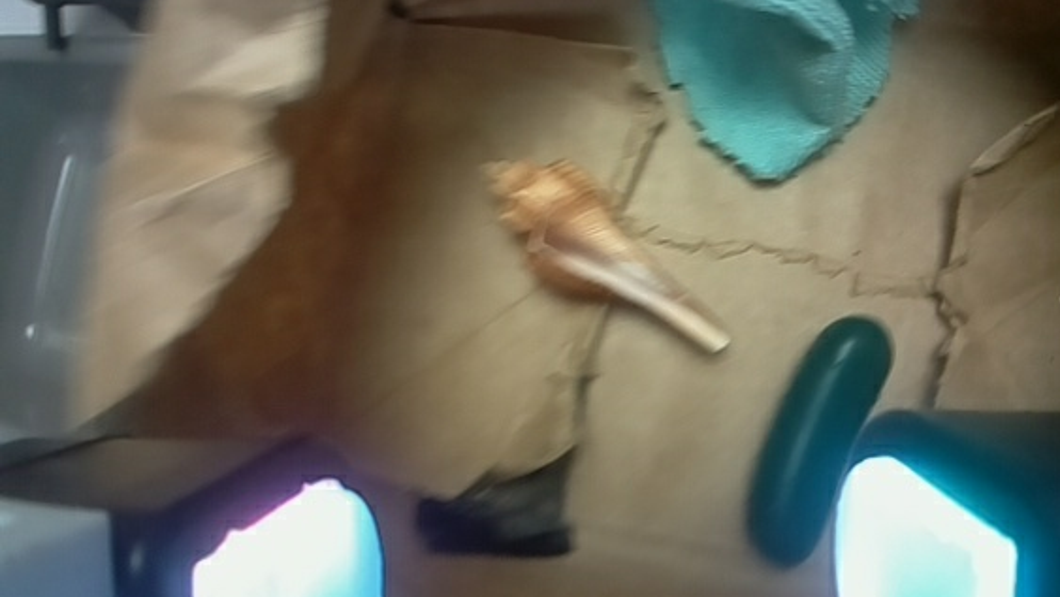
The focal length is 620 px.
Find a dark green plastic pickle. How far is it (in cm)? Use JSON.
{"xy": [816, 437], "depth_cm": 17.3}
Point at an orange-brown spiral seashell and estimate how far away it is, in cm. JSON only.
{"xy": [588, 249], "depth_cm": 18.0}
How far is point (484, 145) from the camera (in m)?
0.21
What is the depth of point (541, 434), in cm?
18.4
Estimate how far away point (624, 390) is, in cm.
19.6
